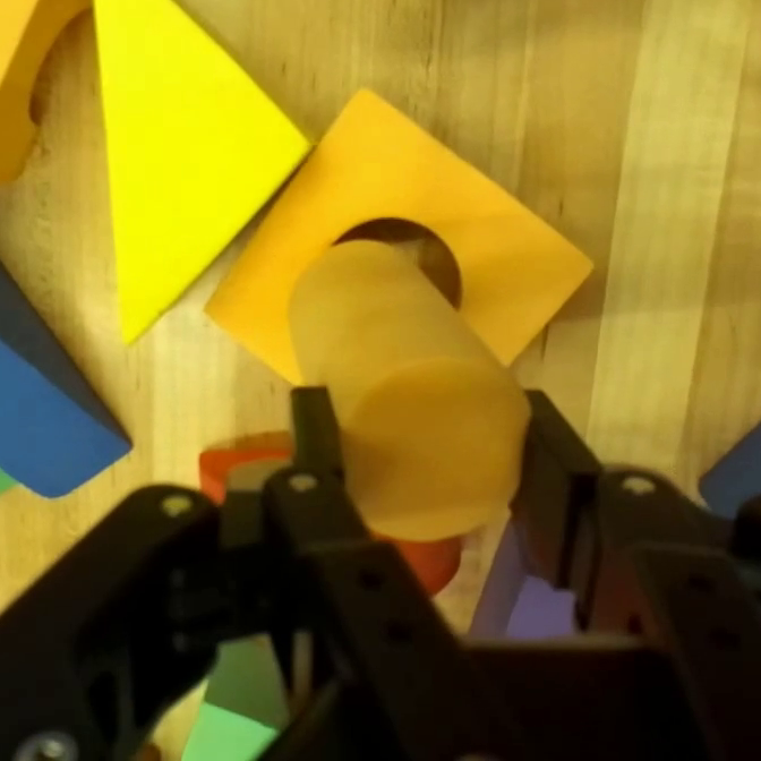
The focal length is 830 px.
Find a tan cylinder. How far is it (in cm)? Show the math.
Pixel: (430, 405)
Opposite edges: (337, 414), (492, 352)
Apparent size = √((492 − 337)² + (414 − 352)²) = 167 px
Physical size ≈ 3.0 cm
Depth = focal length × physical size ÷ apparent size = 830 × 3.0 ÷ 167 = 14.9 cm
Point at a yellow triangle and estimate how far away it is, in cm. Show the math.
Pixel: (208, 147)
Opposite edges: (106, 144), (295, 127)
Apparent size = √((295 − 106)² + (144 − 127)²) = 190 px
Physical size ≈ 4.8 cm
Depth = focal length × physical size ÷ apparent size = 830 × 4.8 ÷ 190 = 21.0 cm
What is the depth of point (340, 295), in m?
0.19
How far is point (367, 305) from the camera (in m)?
0.17
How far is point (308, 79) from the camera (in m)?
0.23
